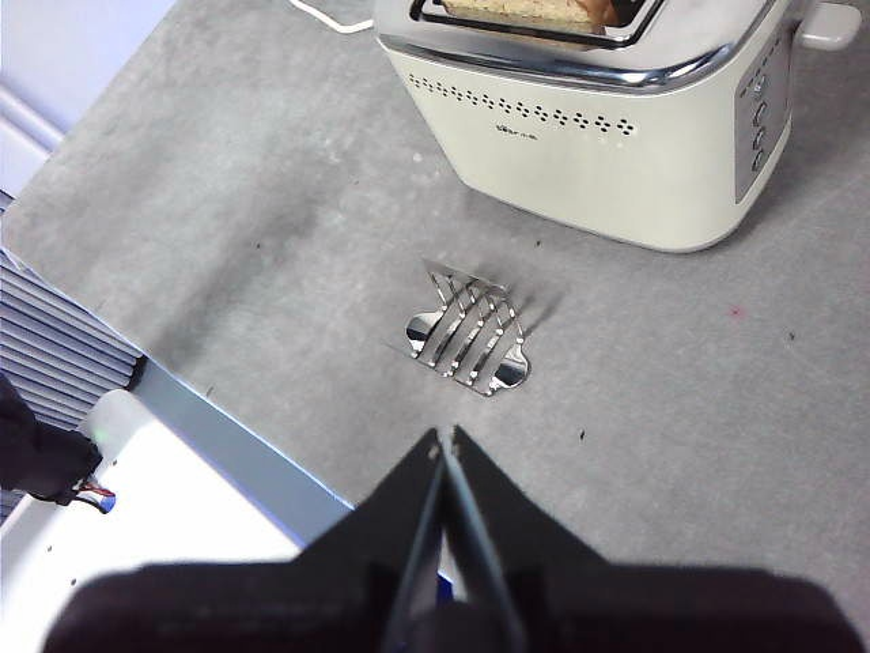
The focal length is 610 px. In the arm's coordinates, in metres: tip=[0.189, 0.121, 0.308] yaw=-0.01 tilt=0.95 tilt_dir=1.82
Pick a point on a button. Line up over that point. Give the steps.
Button: at (763, 80)
Where the gripper would land: (610, 621)
Offset right in the image ≈ 0.129 m
Offset up in the image ≈ 0.253 m
Image right, in the arm's axes = (cos(yaw), sin(yaw)) = (cos(-0.01), sin(-0.01)) = (1.000, -0.010)
Image up, in the arm's axes = (-sin(yaw), cos(yaw)) = (0.010, 1.000)
Move = offset right · image right + offset up · image up = 0.129 · (1.000, -0.010) + 0.253 · (0.010, 1.000) = (0.132, 0.252) m
Target = tip + move = (0.189, 0.121) + (0.132, 0.252) = (0.321, 0.373) m
Length of the move = √(0.132² + 0.252²) = 0.284 m
Lined up already (within 0.02 m)? 0.284 ≥ 0.02, so no
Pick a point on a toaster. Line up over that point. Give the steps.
Toaster: at (639, 129)
Where the gripper would land: (610, 621)
Offset right in the image ≈ 0.061 m
Offset up in the image ≈ 0.227 m
Image right, in the arm's axes = (cos(yaw), sin(yaw)) = (cos(-0.01), sin(-0.01)) = (1.000, -0.010)
Image up, in the arm's axes = (-sin(yaw), cos(yaw)) = (0.010, 1.000)
Move = offset right · image right + offset up · image up = 0.061 · (1.000, -0.010) + 0.227 · (0.010, 1.000) = (0.063, 0.226) m
Target = tip + move = (0.189, 0.121) + (0.063, 0.226) = (0.252, 0.347) m
Length of the move = √(0.063² + 0.226²) = 0.235 m
Lined up already (within 0.02 m)? 0.235 ≥ 0.02, so no
